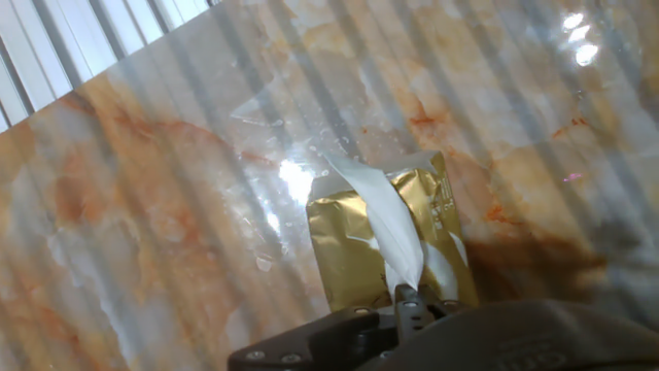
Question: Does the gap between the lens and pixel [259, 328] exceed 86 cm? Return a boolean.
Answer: False

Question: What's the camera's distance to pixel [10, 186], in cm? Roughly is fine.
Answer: 39 cm.

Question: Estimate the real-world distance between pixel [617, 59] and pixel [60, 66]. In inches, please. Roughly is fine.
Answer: About 18 in apart.

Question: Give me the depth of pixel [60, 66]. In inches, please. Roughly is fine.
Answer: Roughly 16 in.

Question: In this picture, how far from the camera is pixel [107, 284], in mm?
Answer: Pixel [107, 284] sits about 383 mm away.

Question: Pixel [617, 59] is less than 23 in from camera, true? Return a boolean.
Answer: True

